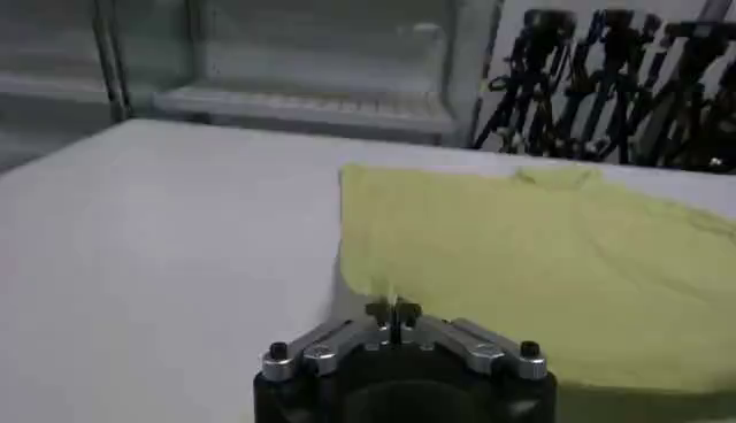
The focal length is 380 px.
Q1. When you look at this photo, can you tell me which of the two, pixel (380, 59) or the T-shirt @ (541, 253), is positioned farther away from the camera that took it? Reply in plain English.
A1. As for pixel (380, 59) and the T-shirt @ (541, 253), the farther away is pixel (380, 59).

Q2. When you look at this photo, can you tell me which of the two, pixel (527, 251) or pixel (407, 194), is positioned farther away from the camera that took it? Reply in plain English.
A2. As for pixel (527, 251) and pixel (407, 194), the farther away is pixel (407, 194).

Q3. When you look at this photo, can you tell me which of the two, pixel (181, 129) or pixel (374, 85), is positioned farther away from the camera that took it? Reply in plain English.
A3. As for pixel (181, 129) and pixel (374, 85), the farther away is pixel (374, 85).

Q4. When you look at this photo, can you tell me which of the two, pixel (685, 260) or pixel (708, 305), is positioned farther away from the camera that took it? Reply in plain English.
A4. As for pixel (685, 260) and pixel (708, 305), the farther away is pixel (685, 260).

Q5. From the T-shirt @ (541, 253), how far is pixel (374, 85)? Reply in plain English.
A5. The T-shirt @ (541, 253) and pixel (374, 85) sit about 120.5 cm from each other.

Q6. how far is it pixel (181, 129) to pixel (527, 251)
Reply in plain English.
A6. distance from pixel (181, 129) to pixel (527, 251) is roughly 59.4 cm

